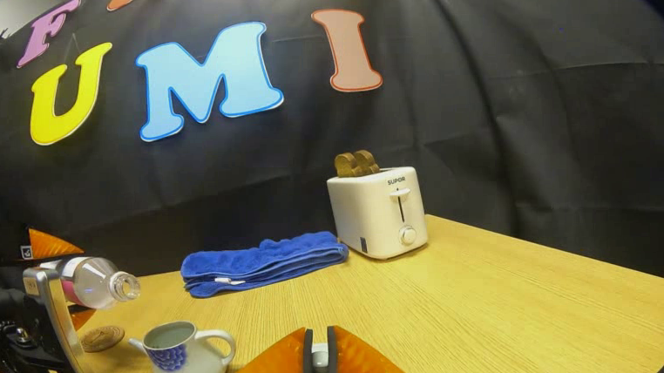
Looking through the camera, point <199, 342> is about 7.6 inches away.
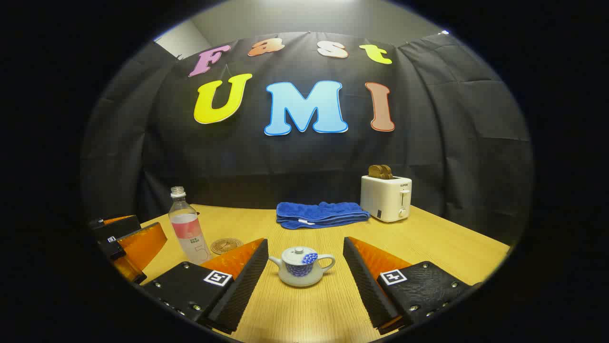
Looking through the camera, point <291, 180> is about 26.4 inches away.
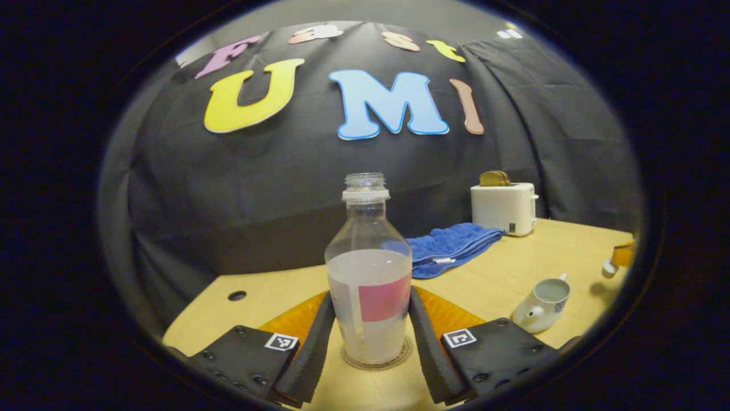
Looking through the camera, point <229, 156> is about 16.9 inches away.
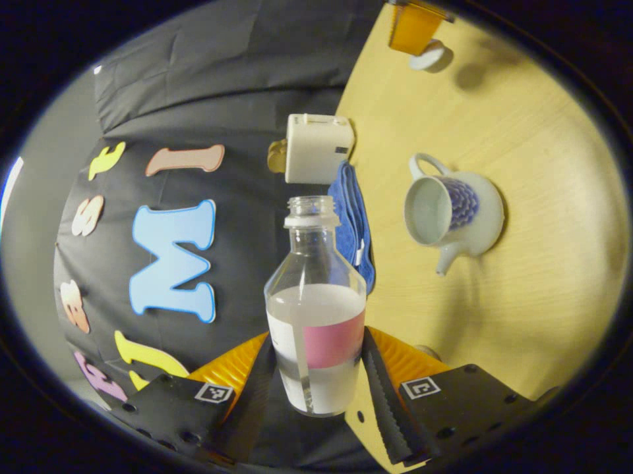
Looking through the camera, point <263, 345> is about 4.4 inches away.
